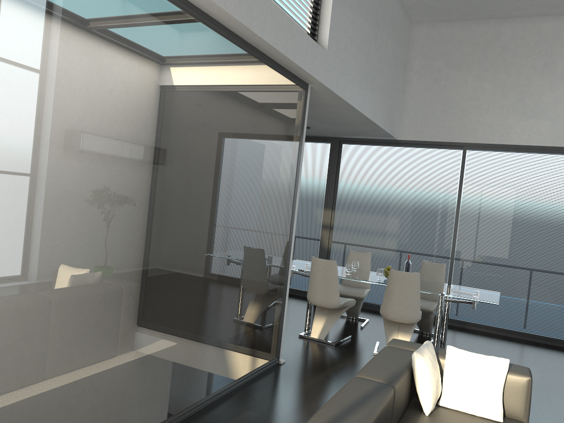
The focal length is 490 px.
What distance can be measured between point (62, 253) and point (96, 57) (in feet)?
3.13

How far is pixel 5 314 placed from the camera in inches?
81.3

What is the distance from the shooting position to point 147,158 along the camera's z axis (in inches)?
108

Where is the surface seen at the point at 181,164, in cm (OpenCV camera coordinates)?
(-63, -29, 304)

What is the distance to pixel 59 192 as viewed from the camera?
7.36 ft

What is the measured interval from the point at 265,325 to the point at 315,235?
12.8ft

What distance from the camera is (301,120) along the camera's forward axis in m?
4.61

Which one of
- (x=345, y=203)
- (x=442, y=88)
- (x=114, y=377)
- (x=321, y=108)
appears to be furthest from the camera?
(x=345, y=203)

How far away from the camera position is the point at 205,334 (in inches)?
137

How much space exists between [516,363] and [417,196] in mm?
2799

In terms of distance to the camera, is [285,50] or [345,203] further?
[345,203]

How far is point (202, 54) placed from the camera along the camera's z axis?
3.12 meters

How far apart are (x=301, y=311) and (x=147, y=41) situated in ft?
16.8

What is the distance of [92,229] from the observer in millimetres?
2445

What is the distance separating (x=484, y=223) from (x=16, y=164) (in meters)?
6.44

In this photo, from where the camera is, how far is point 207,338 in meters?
3.52

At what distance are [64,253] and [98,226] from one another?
23 cm

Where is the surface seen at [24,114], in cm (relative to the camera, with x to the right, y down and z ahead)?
(-108, -41, 205)

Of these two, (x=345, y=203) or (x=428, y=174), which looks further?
(x=345, y=203)

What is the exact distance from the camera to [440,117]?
289 inches

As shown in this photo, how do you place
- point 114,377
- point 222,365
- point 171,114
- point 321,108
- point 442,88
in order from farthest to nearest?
point 442,88
point 321,108
point 222,365
point 171,114
point 114,377

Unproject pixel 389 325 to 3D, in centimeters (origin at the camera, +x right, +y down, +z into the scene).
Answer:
(121, 129, 550)
